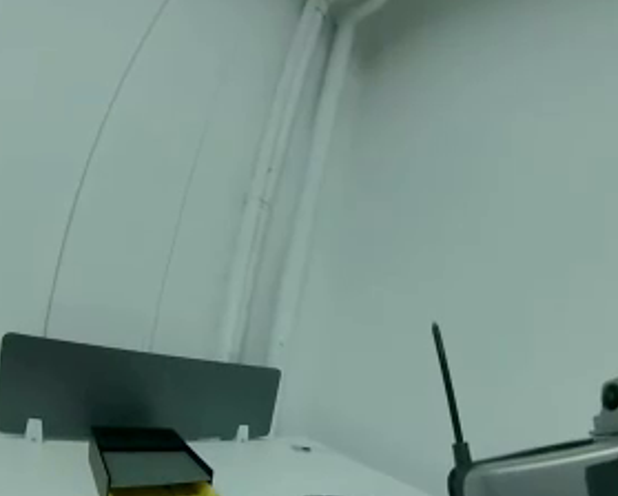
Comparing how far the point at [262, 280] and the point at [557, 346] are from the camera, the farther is the point at [262, 280].
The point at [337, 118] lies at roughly 63.5 inches from the camera.
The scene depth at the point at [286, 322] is 45.4 inches.
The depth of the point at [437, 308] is 40.5 inches.
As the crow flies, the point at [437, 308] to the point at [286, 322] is 20.4 inches.
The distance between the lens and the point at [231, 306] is 40.2 inches.
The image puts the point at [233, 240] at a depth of 45.6 inches.
